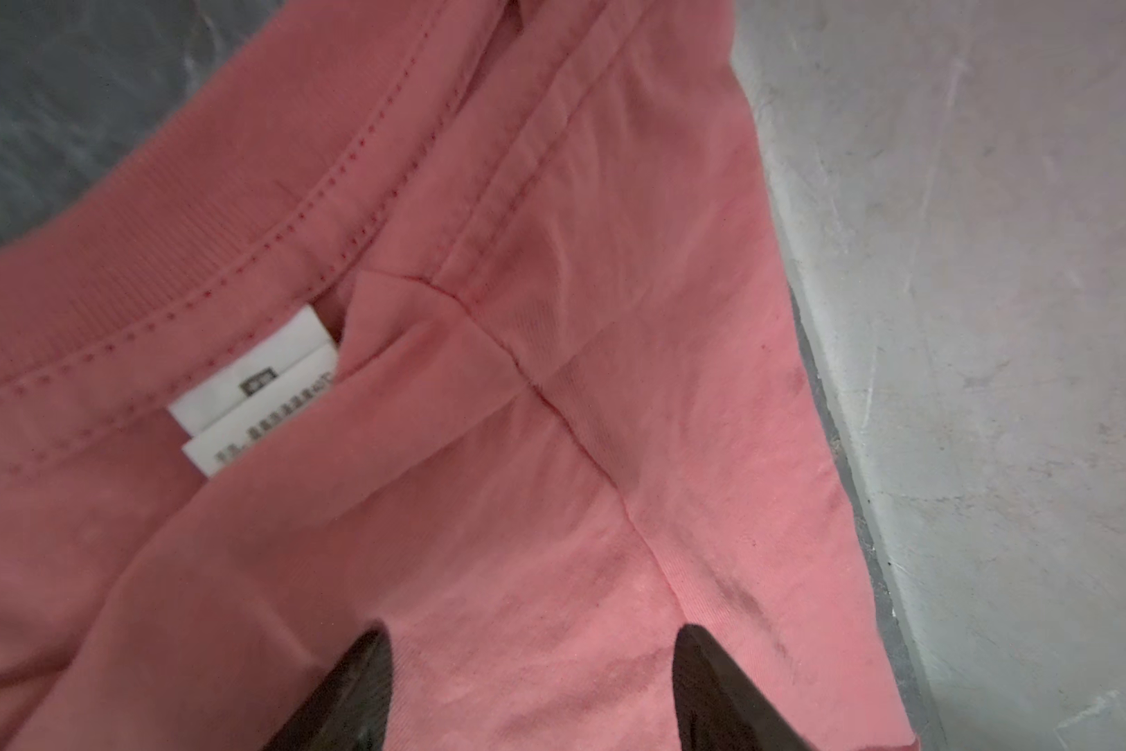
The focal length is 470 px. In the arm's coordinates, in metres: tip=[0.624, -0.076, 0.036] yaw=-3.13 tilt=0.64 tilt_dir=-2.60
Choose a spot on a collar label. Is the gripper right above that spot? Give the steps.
Collar label: pixel (252, 383)
Spot straight below the gripper: (487, 619)
Gap right in the picture ~ -0.042 m
Gap up in the picture ~ 0.054 m
Picture right, in the arm's axes = (cos(yaw), sin(yaw)) = (cos(-3.13), sin(-3.13)) = (-1.000, -0.012)
Picture up, in the arm's axes = (-sin(yaw), cos(yaw)) = (0.012, -1.000)
Move = gap right * picture right + gap up * picture up = -0.042 * (-1.000, -0.012) + 0.054 * (0.012, -1.000) = (0.043, -0.053) m
New position = tip + move = (0.624, -0.076) + (0.043, -0.053) = (0.667, -0.129) m
Distance to move = sqrt(0.043**2 + (-0.053)**2) = 0.068 m
Lined up (within 0.02 m)? 0.068 >= 0.02, so no
